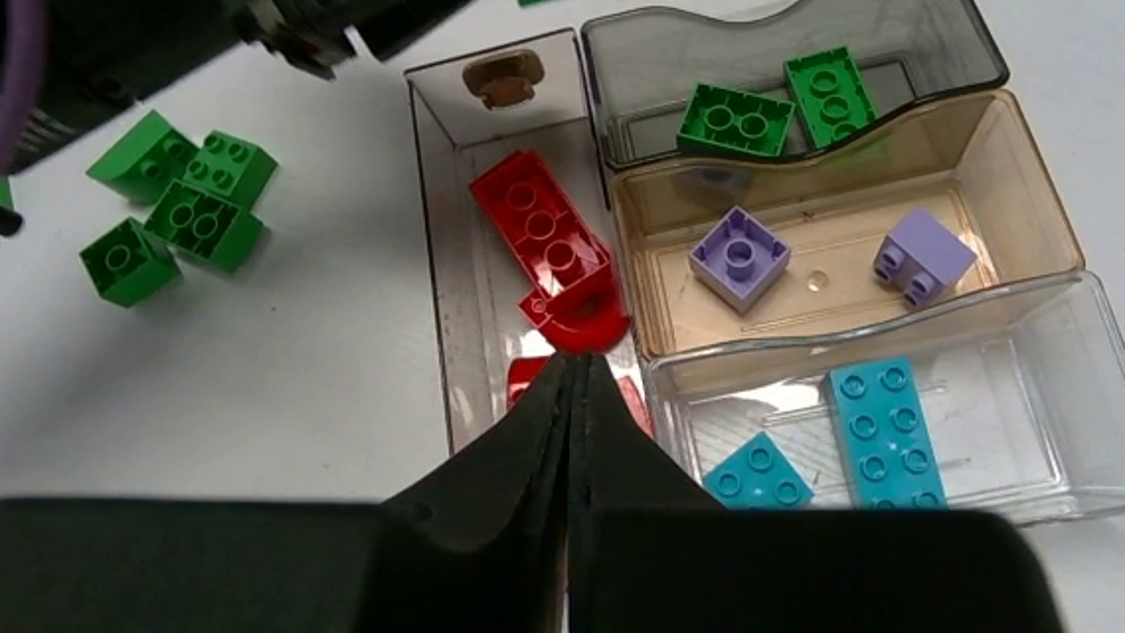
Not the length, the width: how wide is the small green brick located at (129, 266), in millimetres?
38 mm.
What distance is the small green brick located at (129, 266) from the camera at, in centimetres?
38.6 cm.
